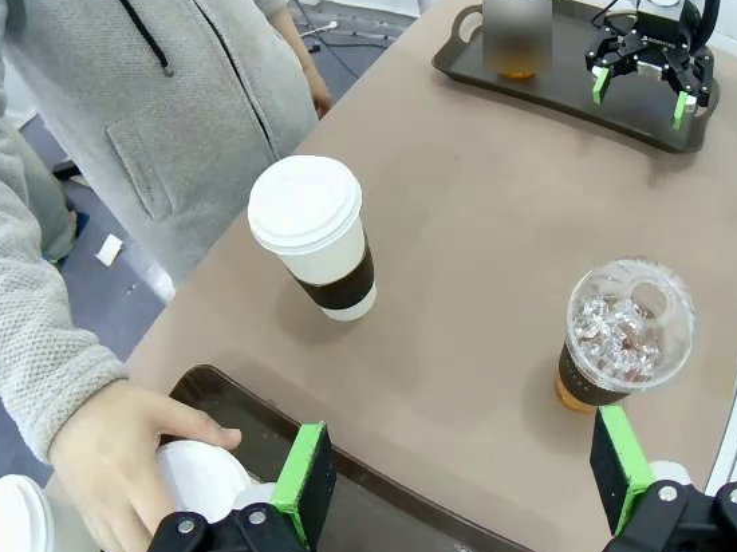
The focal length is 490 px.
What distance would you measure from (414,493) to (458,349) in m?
0.145

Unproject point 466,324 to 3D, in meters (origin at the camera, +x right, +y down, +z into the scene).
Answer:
(0.095, 0.048, 0.463)

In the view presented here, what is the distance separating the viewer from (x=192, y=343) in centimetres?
51.0

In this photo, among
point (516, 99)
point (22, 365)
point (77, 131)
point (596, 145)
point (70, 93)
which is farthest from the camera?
point (516, 99)

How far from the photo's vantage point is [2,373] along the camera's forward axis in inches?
10.22

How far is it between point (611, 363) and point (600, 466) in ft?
0.566

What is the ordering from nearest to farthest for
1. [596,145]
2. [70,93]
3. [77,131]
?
[70,93]
[77,131]
[596,145]

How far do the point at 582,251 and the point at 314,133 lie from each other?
14.90 inches

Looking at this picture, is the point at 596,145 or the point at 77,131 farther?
the point at 596,145

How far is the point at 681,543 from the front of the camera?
0.086 m

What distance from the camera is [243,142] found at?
2.010 feet

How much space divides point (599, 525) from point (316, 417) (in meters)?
0.278

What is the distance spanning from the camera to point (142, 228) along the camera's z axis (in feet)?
2.013

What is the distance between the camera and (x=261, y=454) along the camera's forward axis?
434 mm

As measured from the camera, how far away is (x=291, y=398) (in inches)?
18.06

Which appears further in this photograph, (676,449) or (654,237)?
(654,237)

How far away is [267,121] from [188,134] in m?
0.122

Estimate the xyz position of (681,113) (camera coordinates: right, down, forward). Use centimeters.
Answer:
(31.4, -16.6, 39.9)

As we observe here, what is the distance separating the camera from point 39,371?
0.267 m

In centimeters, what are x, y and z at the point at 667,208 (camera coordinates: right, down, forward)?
(34.5, -7.9, 48.2)

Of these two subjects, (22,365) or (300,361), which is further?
(300,361)

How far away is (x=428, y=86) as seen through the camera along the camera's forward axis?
64.8cm

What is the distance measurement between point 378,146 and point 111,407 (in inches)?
17.66
